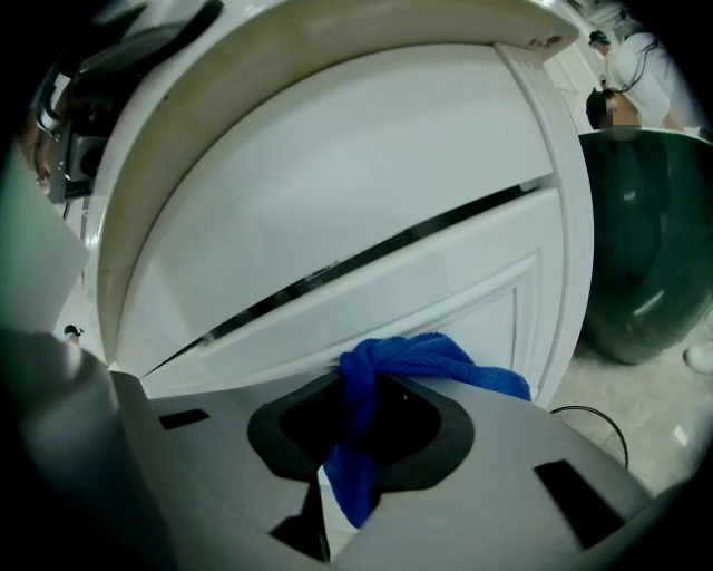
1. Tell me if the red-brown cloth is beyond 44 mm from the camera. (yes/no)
I don't see the red-brown cloth anywhere in the frame.
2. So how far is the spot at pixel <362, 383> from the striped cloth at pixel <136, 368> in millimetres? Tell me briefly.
I'd need a view that shows the striped cloth, and this one doesn't.
